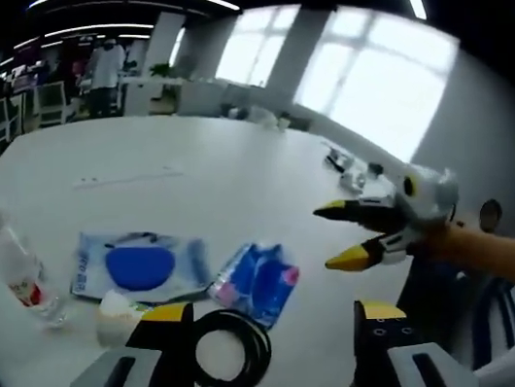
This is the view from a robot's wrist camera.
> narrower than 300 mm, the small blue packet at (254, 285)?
Yes.
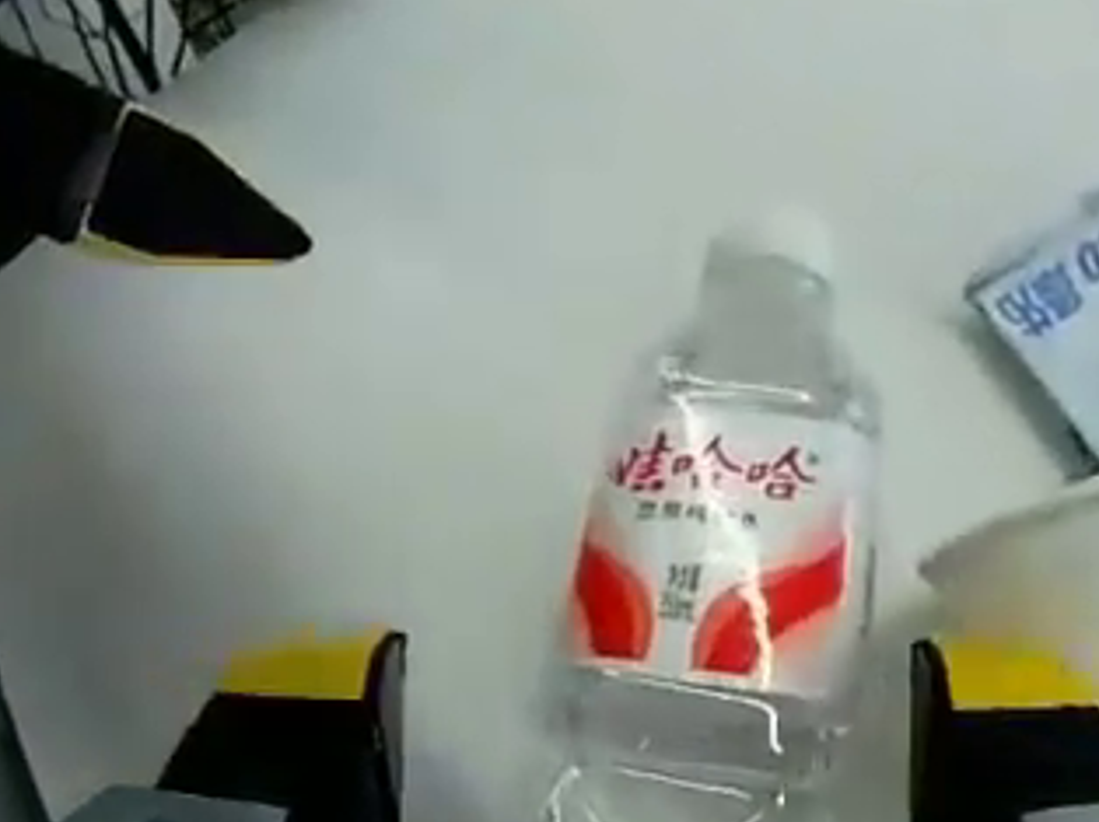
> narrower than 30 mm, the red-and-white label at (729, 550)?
No.
